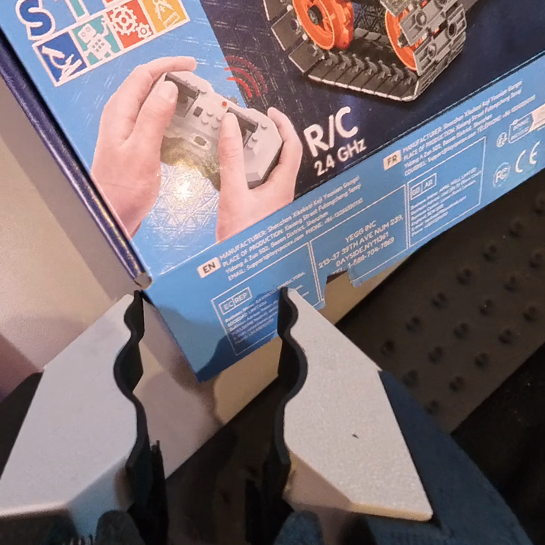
Estimate depth: the point at x=394, y=195.
(A) 52.3 centimetres
(B) 30.0 centimetres
(C) 17.2 centimetres
C
Depth reading at the toy box at x=316, y=112?
(A) 84.1 centimetres
(B) 14.9 centimetres
(C) 47.2 centimetres
(D) 26.5 centimetres
B
What is the distance between the camera and the point at x=39, y=375?
(A) 7.8 centimetres
(B) 17.1 centimetres
A
What depth would a depth sensor at the camera report for the point at x=537, y=445?
(A) 12.9 centimetres
(B) 22.6 centimetres
B
Less than 19 centimetres between the lens and the point at x=152, y=98?
(A) No
(B) Yes
B
Would you say the point at x=227, y=171 sits under 30 centimetres away from the camera?
(A) No
(B) Yes
B
What's the camera depth reading for the point at x=143, y=2?
(A) 47.2 centimetres
(B) 24.1 centimetres
(C) 12.3 centimetres
C
